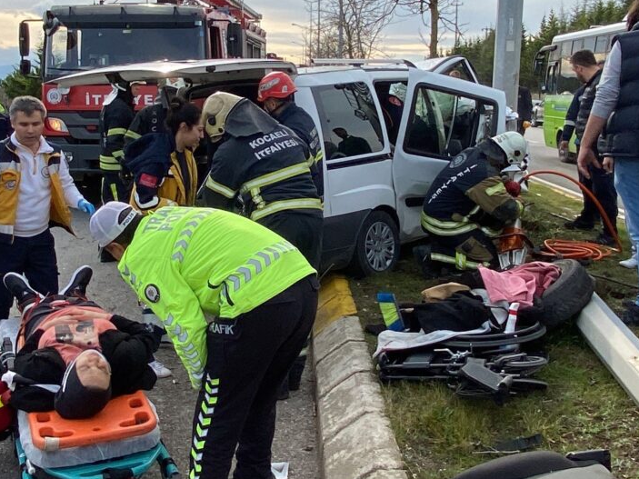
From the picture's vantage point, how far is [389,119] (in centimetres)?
708

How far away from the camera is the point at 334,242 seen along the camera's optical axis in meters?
6.37

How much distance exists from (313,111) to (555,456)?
352 cm

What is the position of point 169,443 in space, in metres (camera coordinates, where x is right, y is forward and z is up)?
(-0.82, 4.35, -1.09)

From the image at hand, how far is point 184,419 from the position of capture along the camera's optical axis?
4.62 m

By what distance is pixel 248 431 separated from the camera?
3.46 m

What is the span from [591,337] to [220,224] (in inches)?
110

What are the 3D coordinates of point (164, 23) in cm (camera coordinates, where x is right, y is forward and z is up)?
(-250, 1252, 348)

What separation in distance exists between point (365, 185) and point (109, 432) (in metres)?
3.70

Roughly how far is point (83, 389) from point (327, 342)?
233 cm

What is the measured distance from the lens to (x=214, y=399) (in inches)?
128

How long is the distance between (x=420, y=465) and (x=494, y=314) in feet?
5.23

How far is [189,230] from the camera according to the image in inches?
125

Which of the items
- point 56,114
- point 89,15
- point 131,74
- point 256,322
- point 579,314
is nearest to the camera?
point 256,322

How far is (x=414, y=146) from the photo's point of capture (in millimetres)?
7226

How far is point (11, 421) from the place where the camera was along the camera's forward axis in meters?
3.78

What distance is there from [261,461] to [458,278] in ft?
11.7

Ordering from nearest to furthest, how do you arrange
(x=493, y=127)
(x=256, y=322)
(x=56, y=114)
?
(x=256, y=322) → (x=493, y=127) → (x=56, y=114)

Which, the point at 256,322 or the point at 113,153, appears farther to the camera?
the point at 113,153

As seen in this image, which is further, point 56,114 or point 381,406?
point 56,114

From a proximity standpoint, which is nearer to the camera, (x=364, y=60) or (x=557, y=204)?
(x=364, y=60)

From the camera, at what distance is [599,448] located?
378 cm

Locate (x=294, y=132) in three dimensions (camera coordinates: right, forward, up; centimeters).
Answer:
(-17, 500, 68)
